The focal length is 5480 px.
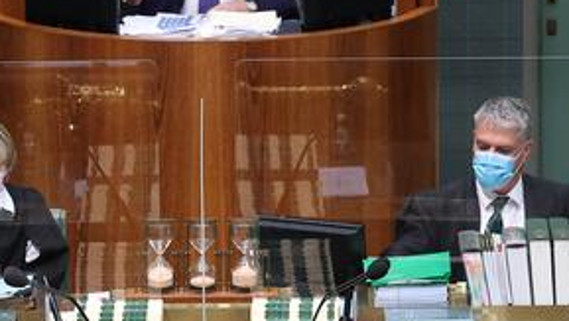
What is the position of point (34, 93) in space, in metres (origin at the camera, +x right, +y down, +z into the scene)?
(-0.65, -0.17, 14.31)

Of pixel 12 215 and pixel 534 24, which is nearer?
pixel 12 215

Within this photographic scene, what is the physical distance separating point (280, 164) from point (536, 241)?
1226 mm

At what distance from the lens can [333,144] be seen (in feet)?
46.1

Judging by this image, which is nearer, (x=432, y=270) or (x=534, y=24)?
(x=432, y=270)

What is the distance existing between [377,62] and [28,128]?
50.9 inches

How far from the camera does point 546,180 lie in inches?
530

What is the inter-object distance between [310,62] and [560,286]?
1764mm

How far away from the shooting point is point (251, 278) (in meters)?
13.0

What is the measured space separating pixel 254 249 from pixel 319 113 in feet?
3.01

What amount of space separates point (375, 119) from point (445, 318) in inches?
85.5

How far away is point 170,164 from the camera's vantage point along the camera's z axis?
625 inches

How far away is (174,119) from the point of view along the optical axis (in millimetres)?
16077

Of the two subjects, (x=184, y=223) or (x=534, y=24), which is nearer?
(x=184, y=223)

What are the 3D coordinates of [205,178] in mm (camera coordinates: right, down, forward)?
(-218, 49, 15186)

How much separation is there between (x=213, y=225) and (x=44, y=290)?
3.59 feet

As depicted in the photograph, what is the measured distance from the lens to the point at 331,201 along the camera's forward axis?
542 inches

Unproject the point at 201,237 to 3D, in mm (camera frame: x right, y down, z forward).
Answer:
(-201, 186, 13294)

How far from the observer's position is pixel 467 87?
555 inches

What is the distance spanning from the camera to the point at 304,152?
13.9m

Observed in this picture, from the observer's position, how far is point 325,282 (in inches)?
496
